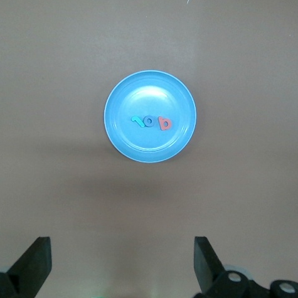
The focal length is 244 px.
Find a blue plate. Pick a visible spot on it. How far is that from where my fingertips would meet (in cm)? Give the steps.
Where the fingertips would meet: at (123, 241), depth ≈ 16.4 cm
Blue plate: at (125, 138), depth ≈ 54.2 cm
Ahead = object depth - fingertip depth = 54.2 - 16.4 = 37.8 cm
Right of the fingertips ≈ -2.0 cm
Down from the fingertips ≈ -8.9 cm
Distance = sqrt(ahead^2 + right^2 + down^2) = sqrt(37.8^2 + (-2.0)^2 + (-8.9)^2) = 38.9 cm
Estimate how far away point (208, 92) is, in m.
0.537
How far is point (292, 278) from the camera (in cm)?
65.2
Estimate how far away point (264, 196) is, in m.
0.597
